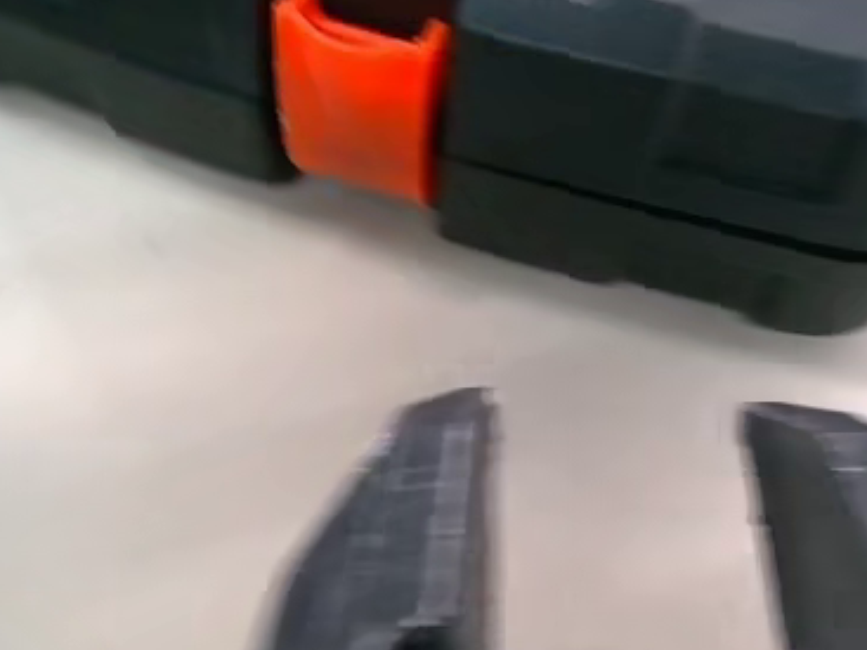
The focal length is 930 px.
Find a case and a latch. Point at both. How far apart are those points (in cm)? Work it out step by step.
Case: pixel (641, 1), depth ~ 15.5 cm
Latch: pixel (360, 93), depth ~ 16.4 cm
Gap across the image ~ 5.0 cm
Depth gap = 16.4 - 15.5 = 0.9 cm
Distance = sqrt(gap across the image**2 + depth gap**2) = sqrt(5.0**2 + 0.9**2) = 5.1 cm
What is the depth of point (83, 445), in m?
0.158
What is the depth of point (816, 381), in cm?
18.8
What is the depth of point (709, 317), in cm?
19.4
